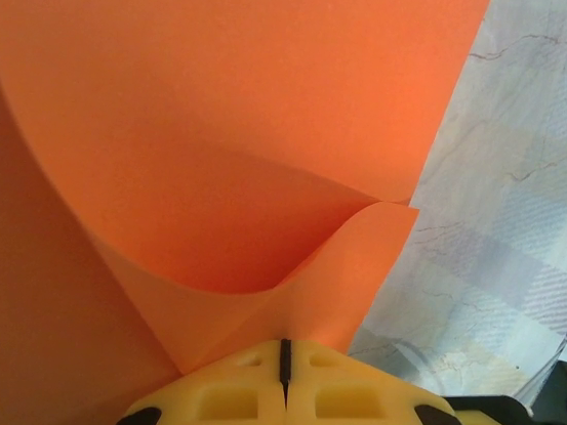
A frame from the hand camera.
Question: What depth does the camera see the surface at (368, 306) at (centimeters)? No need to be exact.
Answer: 11

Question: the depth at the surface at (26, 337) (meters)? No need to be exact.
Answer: 0.05

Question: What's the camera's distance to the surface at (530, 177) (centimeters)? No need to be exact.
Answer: 16

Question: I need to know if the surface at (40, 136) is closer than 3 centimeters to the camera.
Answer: No.

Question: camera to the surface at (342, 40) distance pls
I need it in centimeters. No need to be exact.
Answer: 7

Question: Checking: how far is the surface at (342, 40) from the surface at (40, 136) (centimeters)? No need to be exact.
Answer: 5

